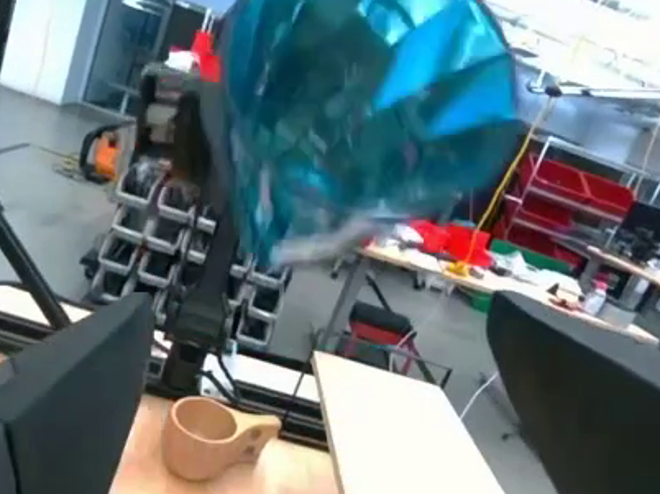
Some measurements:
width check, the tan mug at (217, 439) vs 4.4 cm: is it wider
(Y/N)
Y
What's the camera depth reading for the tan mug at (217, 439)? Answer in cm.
65.9 cm
